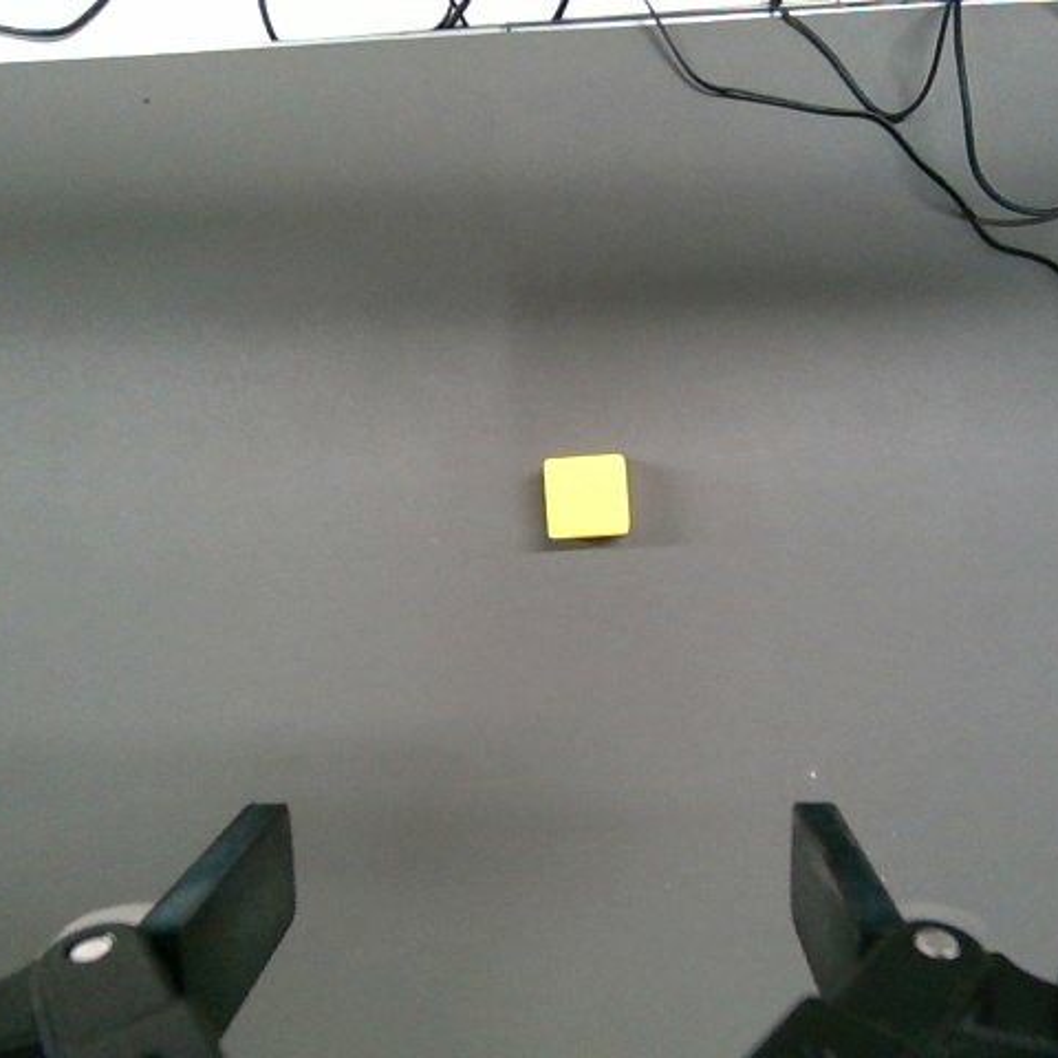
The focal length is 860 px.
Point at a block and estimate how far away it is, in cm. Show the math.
Position in the image: (587, 497)
Edges: (544, 500), (632, 495)
Size in the image = √((632 − 544)² + (500 − 495)²) = 88 px
True size ≈ 5.4 cm
Depth = focal length × true size ÷ size in the image = 860 × 5.4 ÷ 88 = 52.8 cm
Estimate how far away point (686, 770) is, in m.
0.574
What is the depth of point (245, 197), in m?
0.580
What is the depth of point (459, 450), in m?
0.576
